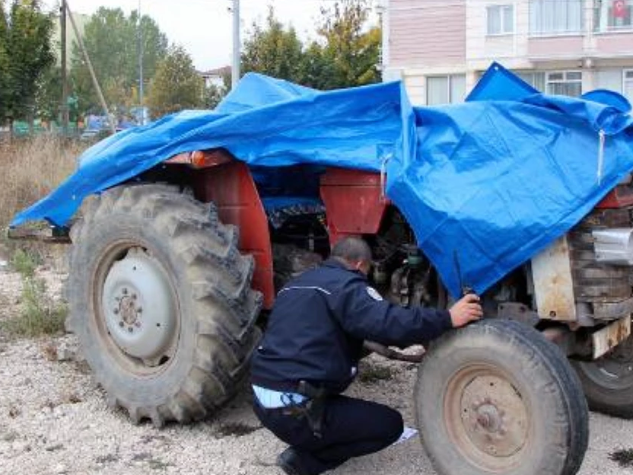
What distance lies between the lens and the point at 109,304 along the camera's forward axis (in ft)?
18.3

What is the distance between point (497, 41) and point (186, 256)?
34.7 meters

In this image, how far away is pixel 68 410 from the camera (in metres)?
5.75

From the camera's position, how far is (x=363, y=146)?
4773mm

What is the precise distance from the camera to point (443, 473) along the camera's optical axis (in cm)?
438

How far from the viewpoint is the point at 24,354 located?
6966 millimetres

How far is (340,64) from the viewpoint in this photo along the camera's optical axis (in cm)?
3709

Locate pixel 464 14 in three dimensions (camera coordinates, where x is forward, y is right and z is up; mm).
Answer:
(38248, 6147, 9236)

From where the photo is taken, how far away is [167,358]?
5480 mm

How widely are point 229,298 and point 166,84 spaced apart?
4363 centimetres

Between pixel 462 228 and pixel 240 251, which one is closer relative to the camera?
pixel 462 228

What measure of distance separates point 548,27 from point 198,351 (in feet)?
113

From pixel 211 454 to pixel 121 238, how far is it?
139 cm

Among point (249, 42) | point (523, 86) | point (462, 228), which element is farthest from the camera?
point (249, 42)

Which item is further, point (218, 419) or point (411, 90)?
point (411, 90)

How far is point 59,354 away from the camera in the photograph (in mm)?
6828

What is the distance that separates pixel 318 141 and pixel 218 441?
1769 millimetres

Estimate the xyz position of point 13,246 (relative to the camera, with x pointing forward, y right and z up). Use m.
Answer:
(11.92, -3.84, -0.12)

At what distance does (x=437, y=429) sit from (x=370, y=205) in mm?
1223

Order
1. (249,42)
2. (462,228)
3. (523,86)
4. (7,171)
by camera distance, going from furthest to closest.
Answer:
(249,42) → (7,171) → (523,86) → (462,228)

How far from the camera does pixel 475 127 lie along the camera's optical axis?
446cm

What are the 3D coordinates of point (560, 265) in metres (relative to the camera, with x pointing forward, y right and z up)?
(4.34, 1.16, -0.13)

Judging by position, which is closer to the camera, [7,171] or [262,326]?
[262,326]
